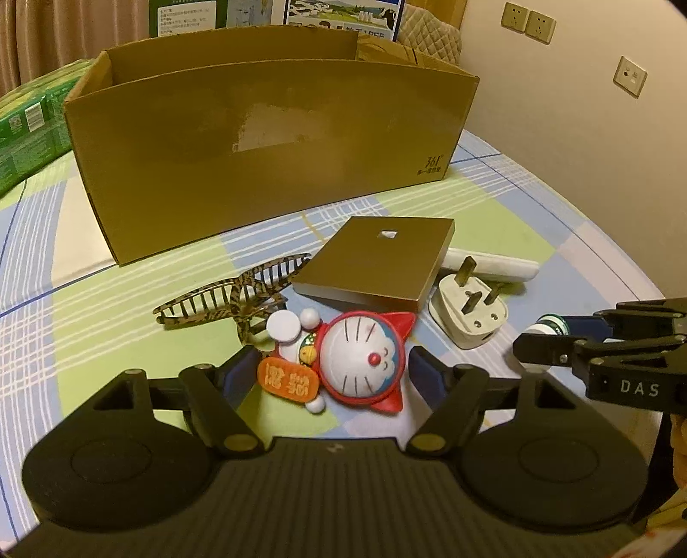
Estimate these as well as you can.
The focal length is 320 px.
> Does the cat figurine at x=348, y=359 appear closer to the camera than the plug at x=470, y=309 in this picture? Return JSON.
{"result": true}
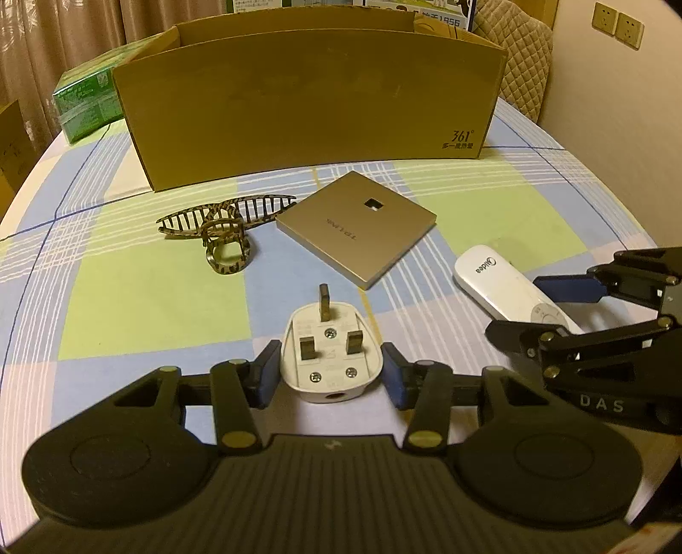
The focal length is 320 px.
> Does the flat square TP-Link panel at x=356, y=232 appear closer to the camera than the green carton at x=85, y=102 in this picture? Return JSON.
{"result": true}
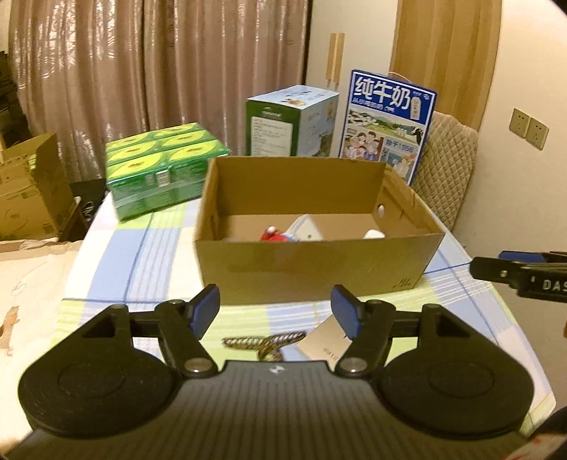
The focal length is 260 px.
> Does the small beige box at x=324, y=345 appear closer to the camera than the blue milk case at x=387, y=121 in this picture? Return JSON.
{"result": true}
